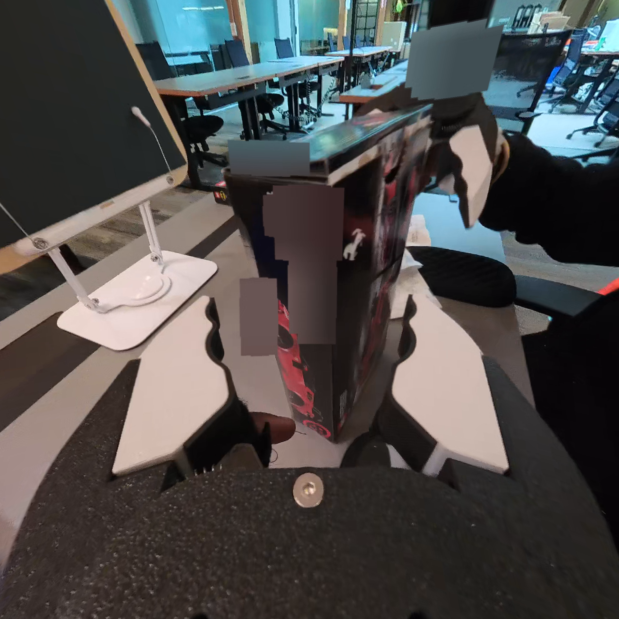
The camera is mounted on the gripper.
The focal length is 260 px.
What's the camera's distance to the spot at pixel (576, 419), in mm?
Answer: ~305 millimeters.
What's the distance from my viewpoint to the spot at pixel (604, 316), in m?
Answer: ~0.324 meters.
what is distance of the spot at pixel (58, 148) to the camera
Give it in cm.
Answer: ~28.7 centimeters.
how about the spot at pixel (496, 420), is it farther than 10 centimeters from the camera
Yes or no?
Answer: No.
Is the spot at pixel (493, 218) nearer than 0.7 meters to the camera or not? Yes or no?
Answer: Yes.
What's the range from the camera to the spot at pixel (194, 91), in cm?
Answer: ~184.7 centimeters.
